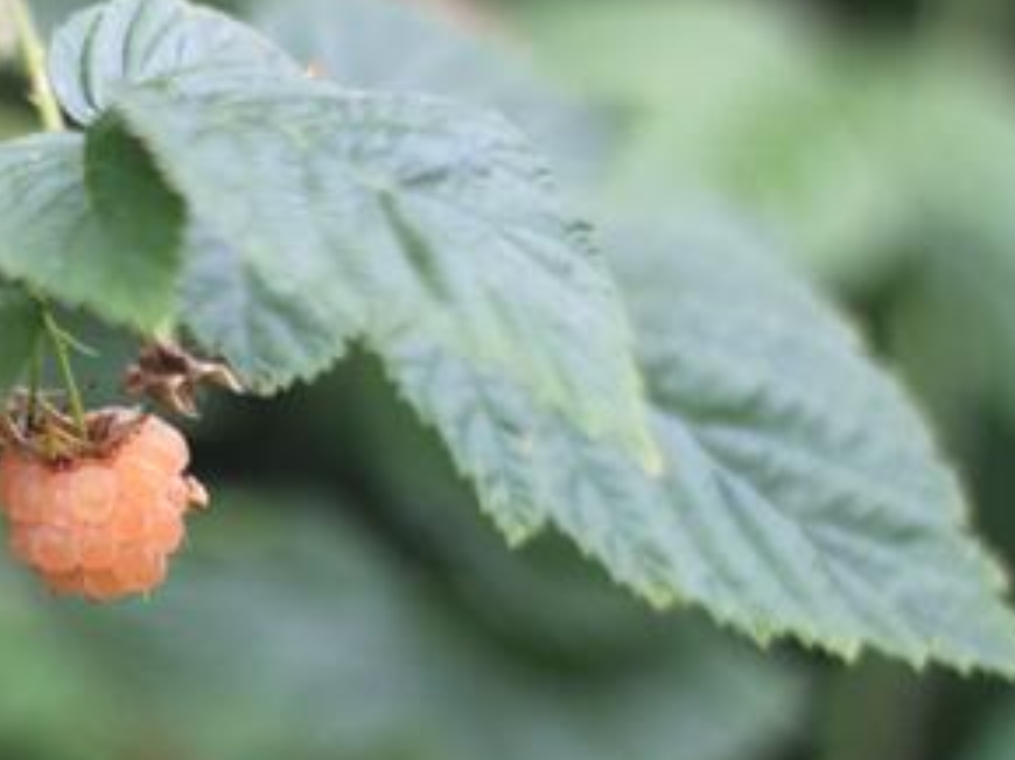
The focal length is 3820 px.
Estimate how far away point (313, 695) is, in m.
0.577
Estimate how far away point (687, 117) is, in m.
0.683
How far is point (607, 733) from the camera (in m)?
0.587
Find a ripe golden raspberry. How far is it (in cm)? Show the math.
Location: (103, 509)
Opposite edges: (12, 544), (190, 478)
Size in pixels = sqrt((190 - 12)^2 + (544 - 478)^2) = 190 px
Real size ≈ 1.8 cm
Depth = focal length * real size / size in pixels = 3820 * 1.8 / 190 = 36.2 cm
